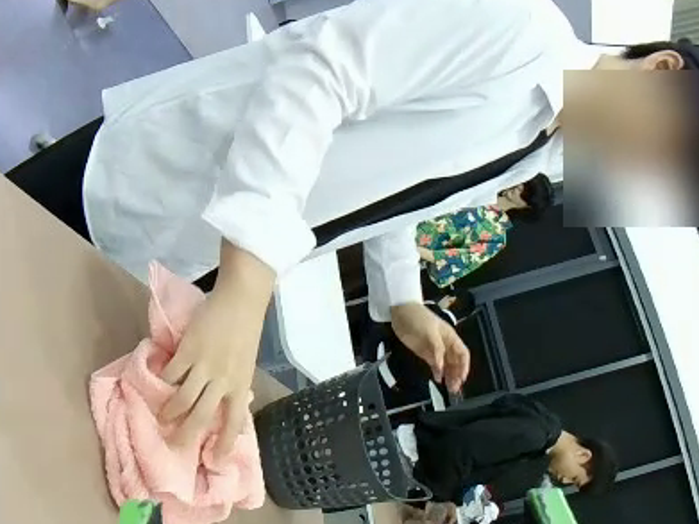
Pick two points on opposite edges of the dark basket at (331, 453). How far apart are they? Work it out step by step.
Real size ≈ 20.8 cm
Opposite edges: (307, 389), (352, 507)
Size in pixels = √((352 − 307)² + (507 − 389)²) = 126 px
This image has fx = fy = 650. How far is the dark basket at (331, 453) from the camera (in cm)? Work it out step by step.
Depth = focal length × real size / size in pixels = 650 × 20.8 / 126 = 107.3 cm
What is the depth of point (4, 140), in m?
1.87
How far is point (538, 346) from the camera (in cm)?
487.6
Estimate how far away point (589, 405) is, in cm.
461.8
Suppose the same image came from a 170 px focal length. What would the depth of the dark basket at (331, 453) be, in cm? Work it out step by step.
Depth = focal length × real size / size in pixels = 170 × 20.8 / 126 = 28.1 cm
